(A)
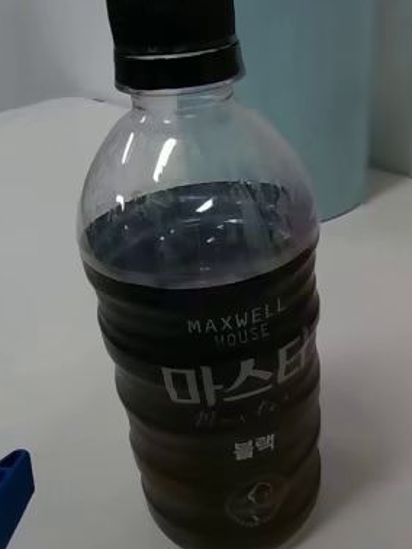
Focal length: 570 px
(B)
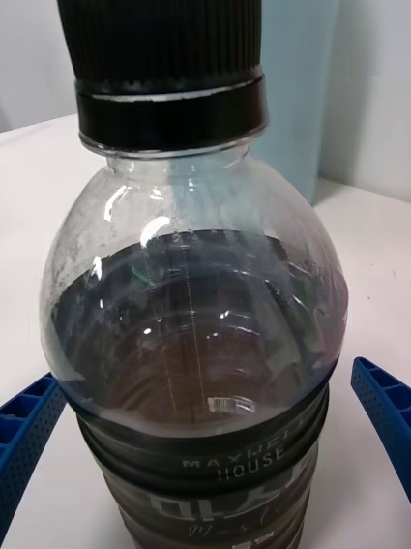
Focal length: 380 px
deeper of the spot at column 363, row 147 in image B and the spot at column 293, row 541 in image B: the spot at column 363, row 147 in image B
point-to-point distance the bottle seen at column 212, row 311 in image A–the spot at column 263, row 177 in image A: 3.6 cm
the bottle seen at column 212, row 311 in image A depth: 14.2 cm
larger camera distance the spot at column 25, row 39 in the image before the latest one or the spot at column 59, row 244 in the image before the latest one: the spot at column 25, row 39 in the image before the latest one
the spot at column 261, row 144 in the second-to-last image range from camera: 14.8 cm
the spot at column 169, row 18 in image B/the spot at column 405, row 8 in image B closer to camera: the spot at column 169, row 18 in image B
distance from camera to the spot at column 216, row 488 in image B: 8.5 cm
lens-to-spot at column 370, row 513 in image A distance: 21.0 cm
